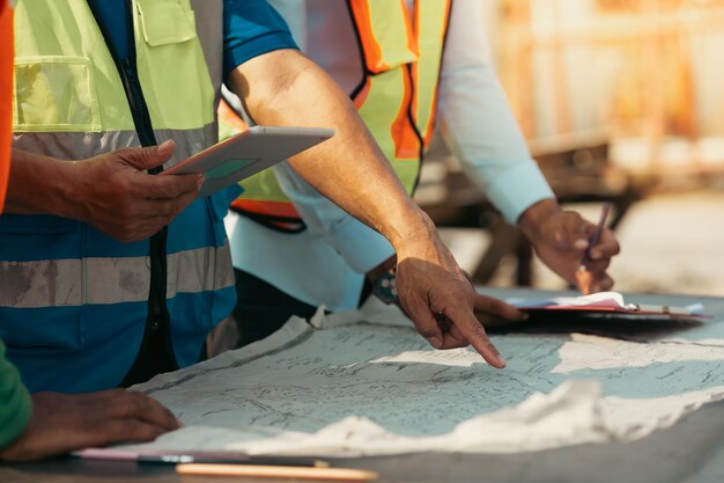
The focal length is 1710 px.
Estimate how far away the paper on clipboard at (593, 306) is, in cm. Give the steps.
Edges: (506, 299), (703, 308)
Physical size parallel to the image plane ≈ 26.3 cm
Size in the image = sqrt((703 - 506)^2 + (308 - 299)^2) = 197 px
Distance = focal length * physical size / size in the image = 1710 * 26.3 / 197 = 228.3 cm
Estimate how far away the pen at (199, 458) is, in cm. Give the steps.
Edges: (71, 455), (324, 461)
Physical size parallel to the image plane ≈ 23.1 cm
Size in the image = sqrt((324 - 71)^2 + (461 - 455)^2) = 253 px
Distance = focal length * physical size / size in the image = 1710 * 23.1 / 253 = 156.1 cm
